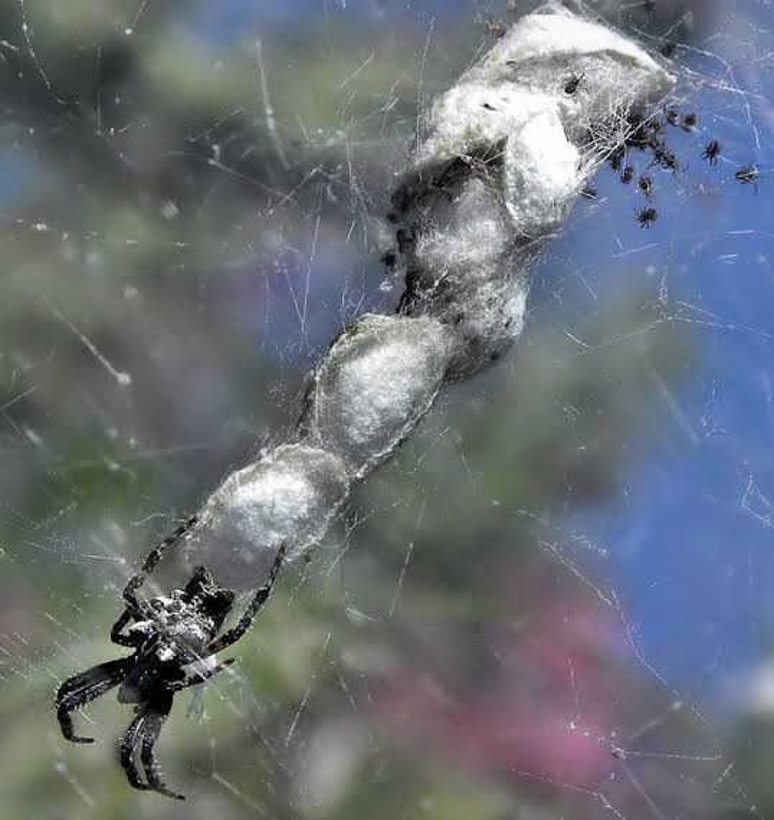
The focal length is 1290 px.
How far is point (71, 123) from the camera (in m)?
0.137
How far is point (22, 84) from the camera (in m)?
0.136
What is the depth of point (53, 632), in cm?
12.5
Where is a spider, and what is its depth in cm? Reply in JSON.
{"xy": [161, 656], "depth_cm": 10.4}
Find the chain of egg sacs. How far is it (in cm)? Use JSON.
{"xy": [448, 269], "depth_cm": 9.8}
